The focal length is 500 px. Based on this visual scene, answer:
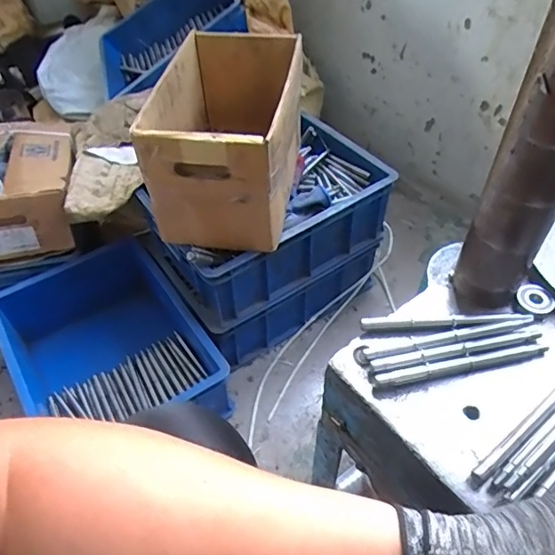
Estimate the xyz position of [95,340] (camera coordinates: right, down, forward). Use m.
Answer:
(-0.368, 0.127, 1.006)

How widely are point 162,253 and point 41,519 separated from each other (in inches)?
28.59

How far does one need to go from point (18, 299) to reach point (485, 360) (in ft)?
2.80

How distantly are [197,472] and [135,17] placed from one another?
130.1cm

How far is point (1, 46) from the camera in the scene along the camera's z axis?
4.770ft

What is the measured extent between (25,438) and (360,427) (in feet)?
0.95

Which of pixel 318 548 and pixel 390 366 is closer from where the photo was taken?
pixel 318 548

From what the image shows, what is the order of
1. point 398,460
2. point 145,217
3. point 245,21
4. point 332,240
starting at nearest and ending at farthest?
point 398,460 → point 332,240 → point 145,217 → point 245,21

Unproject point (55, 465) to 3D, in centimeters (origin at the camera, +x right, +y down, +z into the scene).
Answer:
(-12.3, 10.4, 27.6)

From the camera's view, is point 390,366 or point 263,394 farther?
point 263,394

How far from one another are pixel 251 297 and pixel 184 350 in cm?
16.9

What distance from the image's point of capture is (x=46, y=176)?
948 mm

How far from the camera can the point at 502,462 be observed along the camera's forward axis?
386 millimetres

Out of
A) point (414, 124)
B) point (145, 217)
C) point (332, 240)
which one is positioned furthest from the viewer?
point (414, 124)

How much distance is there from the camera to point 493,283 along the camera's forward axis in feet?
1.54

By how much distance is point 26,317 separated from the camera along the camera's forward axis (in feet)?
3.23

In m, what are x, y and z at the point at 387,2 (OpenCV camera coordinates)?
(0.251, -0.628, 1.136)

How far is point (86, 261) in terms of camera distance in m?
0.96

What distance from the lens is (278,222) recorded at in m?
0.76

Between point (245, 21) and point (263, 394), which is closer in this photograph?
point (263, 394)

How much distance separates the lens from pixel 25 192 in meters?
0.89

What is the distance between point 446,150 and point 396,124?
15.6 centimetres

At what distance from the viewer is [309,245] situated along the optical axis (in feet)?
2.78
